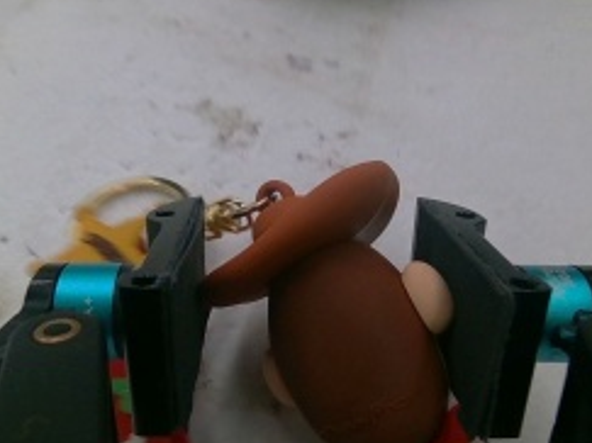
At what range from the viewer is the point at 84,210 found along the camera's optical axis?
0.425 ft

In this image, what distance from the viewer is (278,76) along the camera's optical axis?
0.156 metres

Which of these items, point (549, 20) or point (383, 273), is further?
point (549, 20)

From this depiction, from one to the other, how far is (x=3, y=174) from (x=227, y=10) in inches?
3.45

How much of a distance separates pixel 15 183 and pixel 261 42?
0.084 metres

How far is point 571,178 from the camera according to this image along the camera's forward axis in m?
0.136

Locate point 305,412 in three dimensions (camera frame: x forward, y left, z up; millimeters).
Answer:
(81, -1, -29)

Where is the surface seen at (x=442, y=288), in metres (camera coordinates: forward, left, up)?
(0.087, -0.023, -0.011)

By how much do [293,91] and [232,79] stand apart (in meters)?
0.019

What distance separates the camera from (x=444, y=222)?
92 millimetres

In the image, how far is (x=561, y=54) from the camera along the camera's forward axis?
0.532ft

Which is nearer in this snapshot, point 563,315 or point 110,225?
point 563,315

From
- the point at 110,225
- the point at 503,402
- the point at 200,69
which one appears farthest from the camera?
the point at 200,69

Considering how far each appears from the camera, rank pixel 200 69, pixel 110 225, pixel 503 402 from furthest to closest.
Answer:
pixel 200 69
pixel 110 225
pixel 503 402

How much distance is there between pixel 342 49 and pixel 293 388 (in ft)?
0.371

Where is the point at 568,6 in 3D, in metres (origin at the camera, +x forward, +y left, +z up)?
(0.175, -0.087, 0.069)

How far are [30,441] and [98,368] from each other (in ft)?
0.039

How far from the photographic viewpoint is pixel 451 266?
0.087 meters

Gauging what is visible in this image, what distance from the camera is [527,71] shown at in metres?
0.158

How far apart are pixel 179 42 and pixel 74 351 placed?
0.414ft

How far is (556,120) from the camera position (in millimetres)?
147

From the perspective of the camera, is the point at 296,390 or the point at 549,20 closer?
the point at 296,390

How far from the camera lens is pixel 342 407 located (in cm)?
7.6
